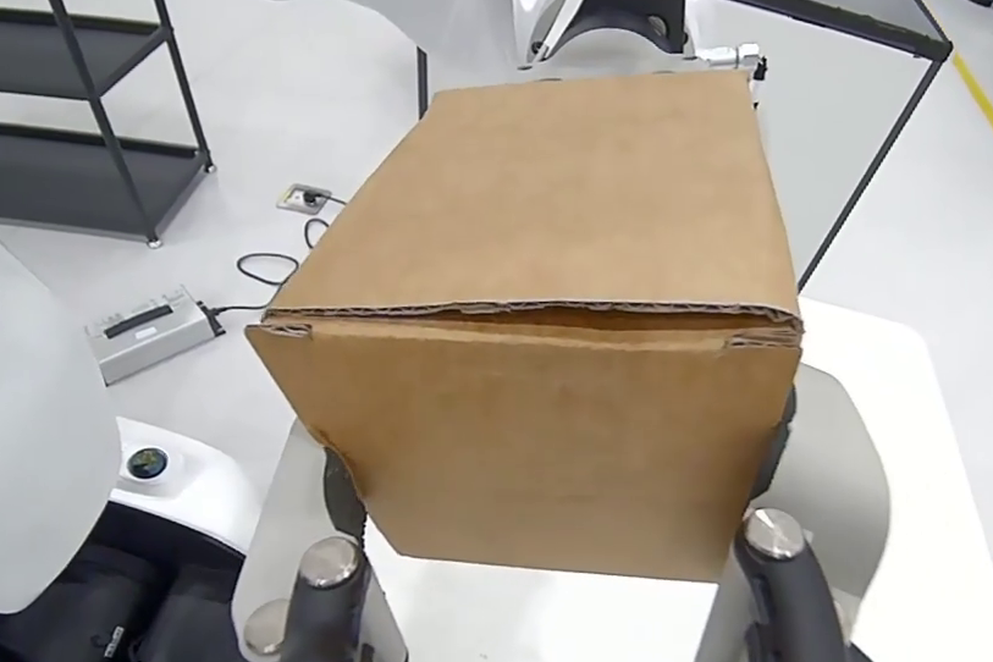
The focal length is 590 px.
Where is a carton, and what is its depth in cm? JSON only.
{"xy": [539, 392], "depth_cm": 9.6}
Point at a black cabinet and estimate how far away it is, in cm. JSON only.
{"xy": [836, 6], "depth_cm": 74.7}
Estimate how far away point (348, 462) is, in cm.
11.2
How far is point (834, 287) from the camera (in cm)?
179.2
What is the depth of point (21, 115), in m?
1.544
